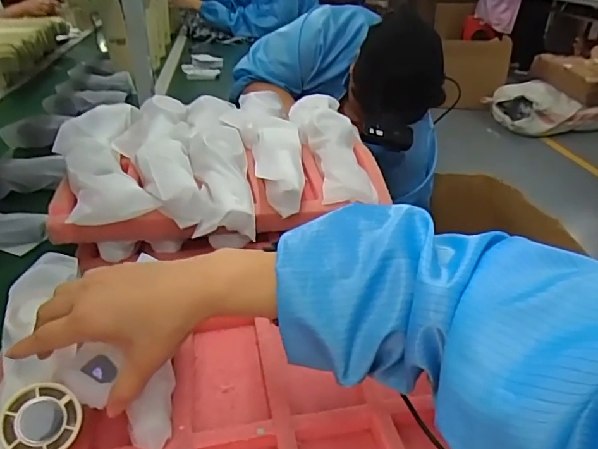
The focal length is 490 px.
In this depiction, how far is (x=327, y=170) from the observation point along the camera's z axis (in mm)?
646

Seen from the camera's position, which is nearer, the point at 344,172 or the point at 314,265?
the point at 314,265

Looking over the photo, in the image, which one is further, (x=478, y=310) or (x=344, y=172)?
(x=344, y=172)

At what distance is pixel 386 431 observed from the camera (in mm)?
402

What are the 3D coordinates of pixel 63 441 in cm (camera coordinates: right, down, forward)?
(-16.8, 15.4, 35.2)

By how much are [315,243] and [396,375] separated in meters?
0.12

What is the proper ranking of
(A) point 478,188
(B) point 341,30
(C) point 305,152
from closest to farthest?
(C) point 305,152
(B) point 341,30
(A) point 478,188

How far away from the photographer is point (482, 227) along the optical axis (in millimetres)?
1257

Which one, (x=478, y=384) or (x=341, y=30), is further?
(x=341, y=30)

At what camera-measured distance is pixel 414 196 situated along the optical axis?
1.20 metres

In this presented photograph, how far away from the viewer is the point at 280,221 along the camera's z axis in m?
0.60

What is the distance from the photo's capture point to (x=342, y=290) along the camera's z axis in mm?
345

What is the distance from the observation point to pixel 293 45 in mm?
1068

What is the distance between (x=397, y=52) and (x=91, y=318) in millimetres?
806

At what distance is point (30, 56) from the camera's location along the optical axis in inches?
53.51

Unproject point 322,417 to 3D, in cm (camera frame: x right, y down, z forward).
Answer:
(1.9, 16.2, 41.7)

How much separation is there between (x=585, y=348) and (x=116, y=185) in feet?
1.62

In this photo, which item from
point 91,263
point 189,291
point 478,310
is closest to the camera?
point 478,310

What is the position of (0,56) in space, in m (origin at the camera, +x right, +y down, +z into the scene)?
(-0.739, -0.416, 1.224)

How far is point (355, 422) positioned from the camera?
16.56 inches

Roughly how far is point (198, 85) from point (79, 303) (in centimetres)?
117.7

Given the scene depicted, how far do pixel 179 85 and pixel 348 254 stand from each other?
1.22 m

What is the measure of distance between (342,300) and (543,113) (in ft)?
8.86
